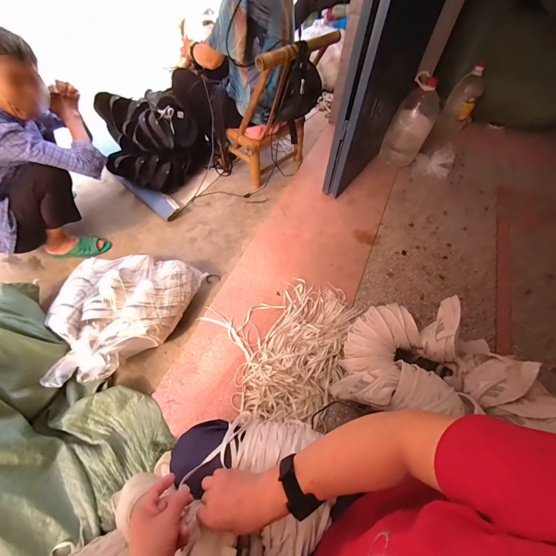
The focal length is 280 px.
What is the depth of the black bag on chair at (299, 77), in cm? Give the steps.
Opposite edges: (304, 41), (281, 123)
Physical size ≈ 33.1 cm
Size in the image = √((304 - 281)² + (123 - 41)²) = 85 px
Distance = focal length × physical size / size in the image = 280 × 33.1 / 85 = 109.0 cm
